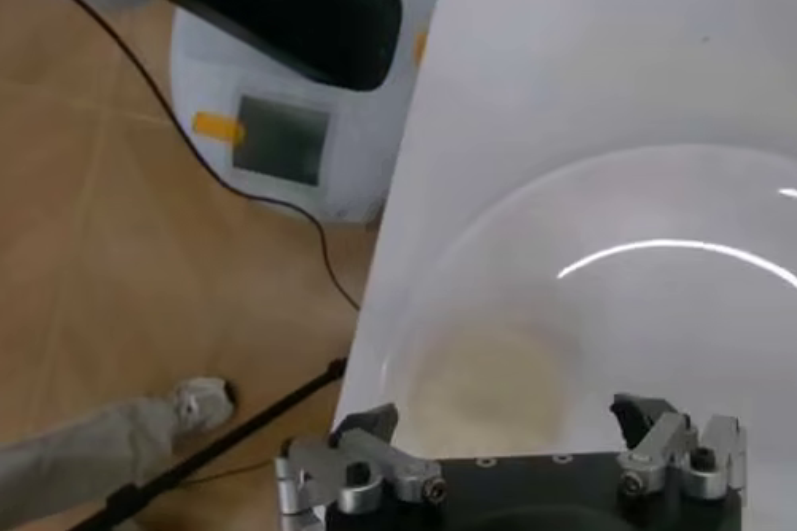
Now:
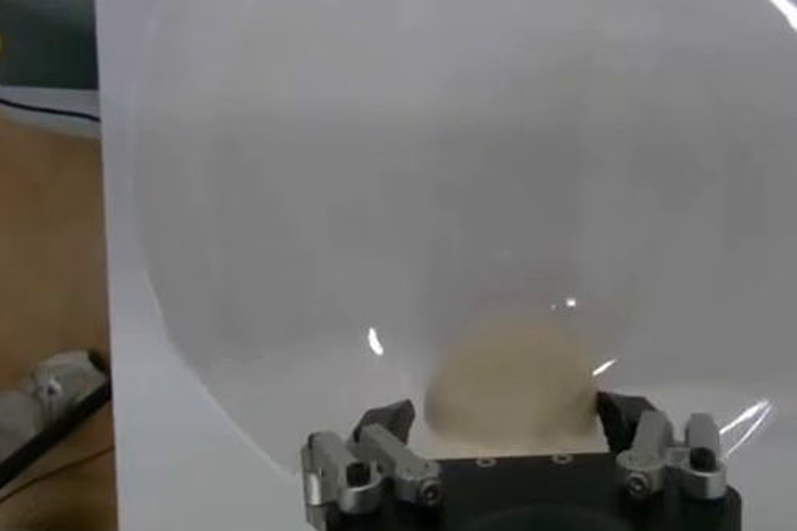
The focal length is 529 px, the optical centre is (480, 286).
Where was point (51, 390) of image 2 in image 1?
[189, 408]
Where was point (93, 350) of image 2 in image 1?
[229, 381]
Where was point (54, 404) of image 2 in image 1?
[189, 422]
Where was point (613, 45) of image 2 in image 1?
[788, 345]
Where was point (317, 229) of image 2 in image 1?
[501, 441]
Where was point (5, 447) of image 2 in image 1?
[146, 450]
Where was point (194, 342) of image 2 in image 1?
hidden
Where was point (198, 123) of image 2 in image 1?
[430, 337]
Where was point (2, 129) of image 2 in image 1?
[217, 186]
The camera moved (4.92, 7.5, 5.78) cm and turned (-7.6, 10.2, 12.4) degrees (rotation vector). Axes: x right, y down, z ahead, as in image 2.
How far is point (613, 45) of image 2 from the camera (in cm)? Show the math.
Same point in image 1: (788, 345)
Lens distortion: small
Corrected for the turn = (788, 345) rotated by (7.6, -10.2, -12.4) degrees = (671, 221)
Shift in y = 221 - 45 = 176 px
Pixels from centre = 221 - 286 = -65 px
Depth = (focal length * move down - pixels from centre * move ahead) / shift = (529 * 7.5 - (-65) * 5.78) / 176 = (3967.5 - (-375.7)) / 176 = 4343.2 / 176 = 24.7 cm
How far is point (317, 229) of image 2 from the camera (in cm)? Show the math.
Same point in image 1: (501, 441)
Lens distortion: small
Corrected for the turn = (501, 441) rotated by (7.6, -10.2, -12.4) degrees = (432, 370)
Shift in y = 370 - 229 = 141 px
Pixels from centre = 370 - 286 = 84 px
Depth = (focal length * move down - pixels from centre * move ahead) / shift = (529 * 7.5 - 84 * 5.78) / 141 = (3967.5 - 485.52) / 141 = 3481.98 / 141 = 24.7 cm
